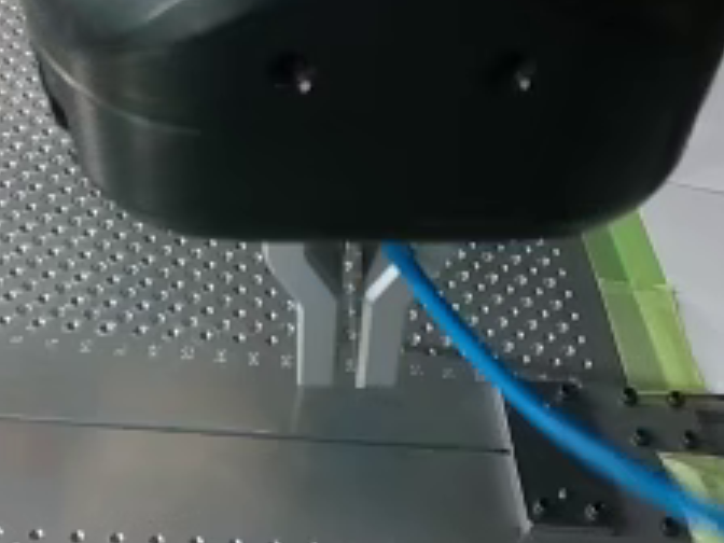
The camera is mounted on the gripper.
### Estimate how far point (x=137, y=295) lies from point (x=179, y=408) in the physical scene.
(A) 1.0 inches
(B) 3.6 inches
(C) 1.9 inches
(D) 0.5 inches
B

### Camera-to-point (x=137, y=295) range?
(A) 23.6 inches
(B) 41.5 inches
A

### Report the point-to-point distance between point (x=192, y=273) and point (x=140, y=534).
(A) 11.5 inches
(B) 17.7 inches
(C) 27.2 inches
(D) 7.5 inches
D

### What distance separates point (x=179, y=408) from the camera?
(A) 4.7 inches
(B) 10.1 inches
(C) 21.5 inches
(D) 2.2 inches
C

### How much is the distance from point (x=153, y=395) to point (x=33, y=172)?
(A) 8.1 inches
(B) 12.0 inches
A

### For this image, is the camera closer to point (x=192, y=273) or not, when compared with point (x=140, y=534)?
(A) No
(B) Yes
A

